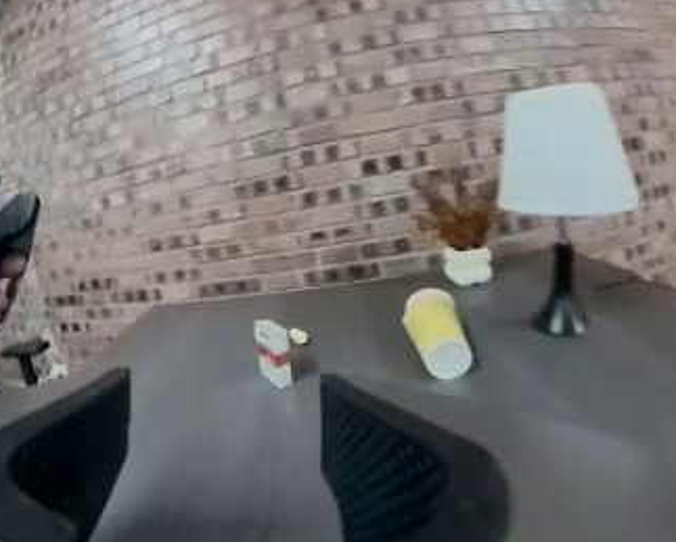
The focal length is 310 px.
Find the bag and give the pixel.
Not in frame
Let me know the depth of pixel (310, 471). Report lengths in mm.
317 mm
